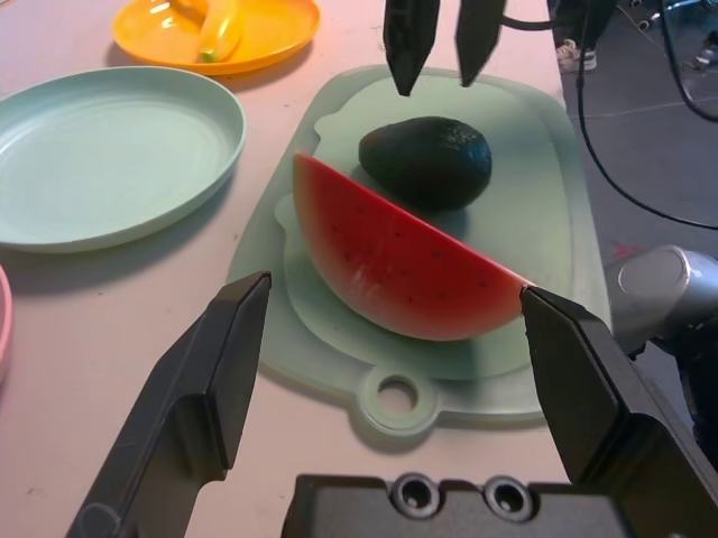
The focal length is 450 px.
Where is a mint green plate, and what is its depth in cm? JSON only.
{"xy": [113, 154], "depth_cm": 31.1}
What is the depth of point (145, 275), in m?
0.246
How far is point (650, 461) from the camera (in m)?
0.077
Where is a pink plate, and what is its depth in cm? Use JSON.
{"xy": [6, 299], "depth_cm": 20.2}
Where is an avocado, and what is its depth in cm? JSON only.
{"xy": [430, 161], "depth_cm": 25.0}
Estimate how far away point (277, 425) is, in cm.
19.3
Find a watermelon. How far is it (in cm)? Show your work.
Position in the image: (402, 274)
Edges: (296, 212), (496, 328)
Size in pixels = sqrt((496 - 296)^2 + (328 - 212)^2) = 231 px
True size ≈ 10.7 cm
Depth = focal length * true size / size in pixels = 450 * 10.7 / 231 = 20.8 cm
